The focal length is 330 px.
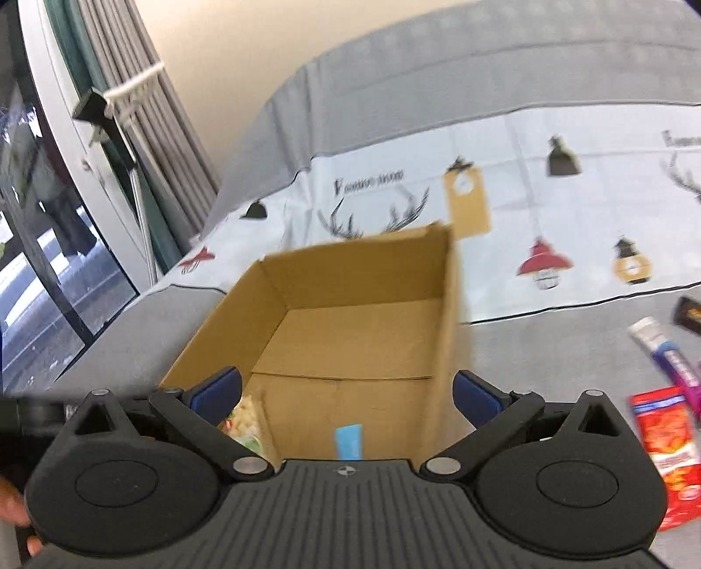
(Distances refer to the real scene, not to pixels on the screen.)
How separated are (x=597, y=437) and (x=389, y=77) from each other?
625 mm

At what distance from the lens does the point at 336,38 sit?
613 mm

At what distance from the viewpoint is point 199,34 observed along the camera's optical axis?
681 millimetres

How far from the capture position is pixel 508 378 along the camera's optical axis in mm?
318

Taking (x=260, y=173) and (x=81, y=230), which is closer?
(x=260, y=173)

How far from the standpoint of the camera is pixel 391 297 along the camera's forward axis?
0.438 meters

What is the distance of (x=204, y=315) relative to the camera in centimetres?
40.0

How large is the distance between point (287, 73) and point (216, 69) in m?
0.259

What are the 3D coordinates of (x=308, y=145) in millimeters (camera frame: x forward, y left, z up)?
(588, 82, 293)

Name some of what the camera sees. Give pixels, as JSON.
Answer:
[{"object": "red snack pouch", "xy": [666, 442]}, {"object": "dark packet", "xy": [690, 315]}, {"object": "white-and-purple tube packet", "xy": [666, 355]}]

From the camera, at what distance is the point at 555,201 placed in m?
0.394

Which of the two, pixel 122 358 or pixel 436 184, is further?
pixel 436 184

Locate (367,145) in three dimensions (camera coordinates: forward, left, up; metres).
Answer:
(0.530, -0.029, 0.263)

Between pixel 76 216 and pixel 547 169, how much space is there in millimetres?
1862

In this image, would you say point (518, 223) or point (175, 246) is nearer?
point (518, 223)

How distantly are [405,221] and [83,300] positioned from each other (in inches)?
97.87

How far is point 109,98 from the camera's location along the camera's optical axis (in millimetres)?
507

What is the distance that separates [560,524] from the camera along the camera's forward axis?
3.6 centimetres
